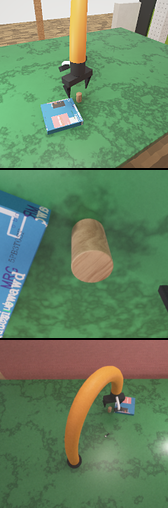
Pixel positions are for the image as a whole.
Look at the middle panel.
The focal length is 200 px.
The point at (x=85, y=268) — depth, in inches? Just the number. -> 5
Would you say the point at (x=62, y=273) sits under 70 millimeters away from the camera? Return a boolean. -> false
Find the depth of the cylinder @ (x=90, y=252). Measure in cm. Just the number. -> 11
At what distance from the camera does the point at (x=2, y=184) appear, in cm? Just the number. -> 13
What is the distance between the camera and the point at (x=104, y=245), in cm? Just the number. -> 12
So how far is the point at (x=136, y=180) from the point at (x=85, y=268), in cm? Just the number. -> 7
